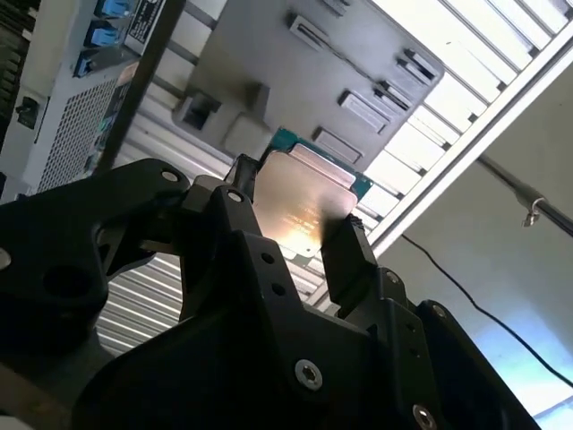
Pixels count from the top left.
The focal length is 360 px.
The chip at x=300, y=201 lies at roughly 142 mm from the camera.
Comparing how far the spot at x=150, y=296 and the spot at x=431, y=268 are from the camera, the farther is the spot at x=431, y=268.
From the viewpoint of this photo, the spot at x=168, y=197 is 98 mm away.
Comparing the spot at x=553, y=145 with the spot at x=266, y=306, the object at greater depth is the spot at x=553, y=145.
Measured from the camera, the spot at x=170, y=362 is 62 mm away.
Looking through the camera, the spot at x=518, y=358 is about 1967 mm away.
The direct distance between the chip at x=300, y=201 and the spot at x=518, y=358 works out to 2386 mm.
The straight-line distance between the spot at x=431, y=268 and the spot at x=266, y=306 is 1694 mm.
